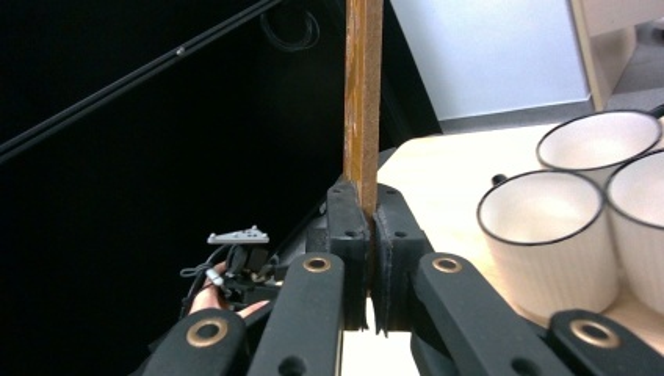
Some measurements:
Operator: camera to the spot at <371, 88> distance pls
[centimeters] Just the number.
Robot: 8.5
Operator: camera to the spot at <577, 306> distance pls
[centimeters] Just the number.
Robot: 25.8
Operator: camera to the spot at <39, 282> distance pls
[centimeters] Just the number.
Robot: 103.3
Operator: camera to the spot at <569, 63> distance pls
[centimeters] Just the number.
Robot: 133.1
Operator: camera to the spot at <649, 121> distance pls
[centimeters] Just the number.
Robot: 27.2
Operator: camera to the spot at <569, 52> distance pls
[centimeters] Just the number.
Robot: 130.4
